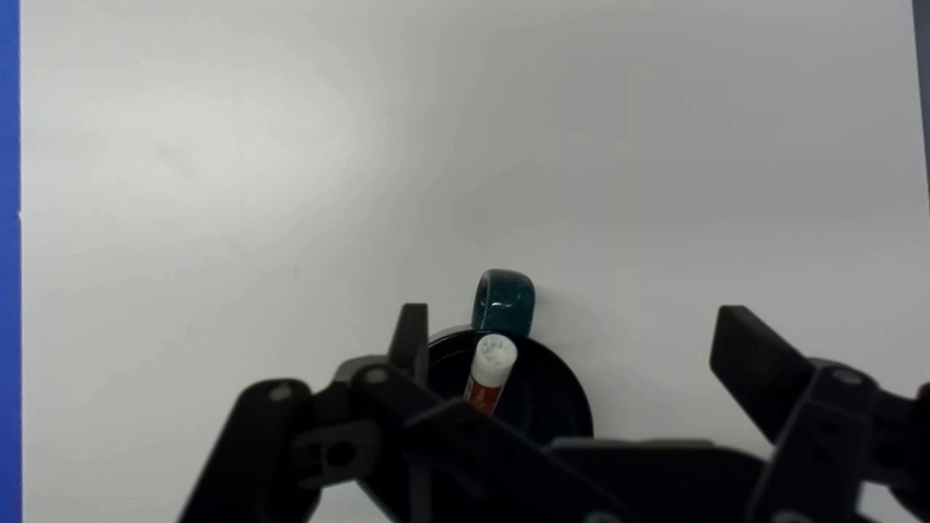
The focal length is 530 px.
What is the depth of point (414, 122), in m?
0.347
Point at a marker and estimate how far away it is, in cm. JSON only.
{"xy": [495, 353], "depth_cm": 24.7}
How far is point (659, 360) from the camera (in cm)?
35.5
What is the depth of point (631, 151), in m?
0.360
